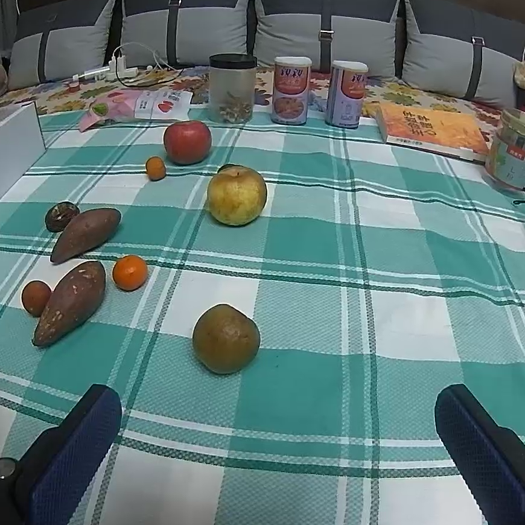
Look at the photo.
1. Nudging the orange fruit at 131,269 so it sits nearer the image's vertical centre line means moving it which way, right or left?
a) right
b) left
a) right
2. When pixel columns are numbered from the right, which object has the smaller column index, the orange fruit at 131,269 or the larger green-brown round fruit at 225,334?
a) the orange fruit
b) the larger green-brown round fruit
b) the larger green-brown round fruit
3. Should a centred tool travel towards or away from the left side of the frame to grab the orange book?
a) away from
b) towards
a) away from
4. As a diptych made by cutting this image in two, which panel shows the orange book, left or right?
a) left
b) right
b) right
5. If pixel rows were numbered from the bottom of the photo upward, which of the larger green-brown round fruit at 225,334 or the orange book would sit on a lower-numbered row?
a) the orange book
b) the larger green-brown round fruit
b) the larger green-brown round fruit
